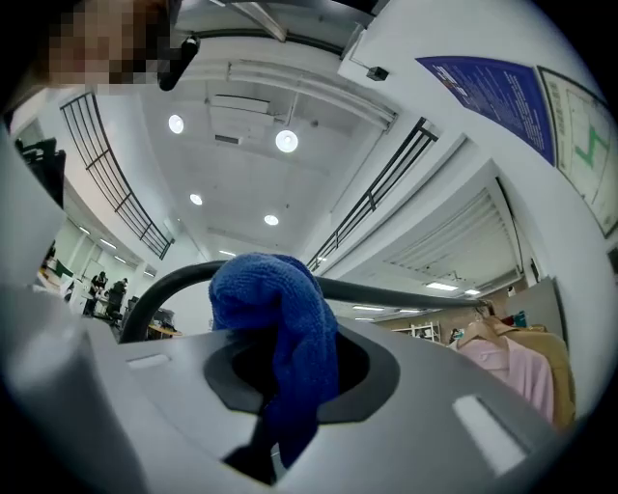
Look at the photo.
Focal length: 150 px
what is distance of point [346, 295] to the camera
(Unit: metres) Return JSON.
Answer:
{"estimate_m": 0.16}
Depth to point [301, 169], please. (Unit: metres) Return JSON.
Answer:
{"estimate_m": 3.68}
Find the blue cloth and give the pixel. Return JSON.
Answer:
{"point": [274, 310]}
